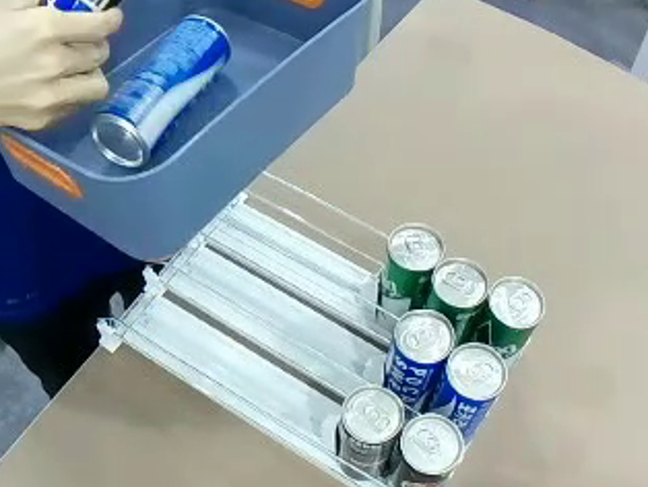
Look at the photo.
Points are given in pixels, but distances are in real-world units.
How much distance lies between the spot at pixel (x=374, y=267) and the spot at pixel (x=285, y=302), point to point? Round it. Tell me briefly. About 0.11 metres apart.
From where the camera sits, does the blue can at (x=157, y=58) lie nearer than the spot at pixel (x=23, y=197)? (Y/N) Y
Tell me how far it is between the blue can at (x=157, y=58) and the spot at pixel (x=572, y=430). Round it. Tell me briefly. Close to 0.53 metres.
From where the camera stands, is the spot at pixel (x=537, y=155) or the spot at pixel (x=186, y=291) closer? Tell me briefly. Should be the spot at pixel (x=186, y=291).
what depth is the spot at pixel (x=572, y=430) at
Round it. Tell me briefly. I'd estimate 0.72 metres.
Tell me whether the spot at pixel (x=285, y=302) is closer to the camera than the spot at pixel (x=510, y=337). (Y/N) N
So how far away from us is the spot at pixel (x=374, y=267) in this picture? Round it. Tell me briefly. Somewhere near 0.82 metres.
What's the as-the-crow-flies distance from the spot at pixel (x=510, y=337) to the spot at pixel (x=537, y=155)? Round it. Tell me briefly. Roughly 0.36 metres.
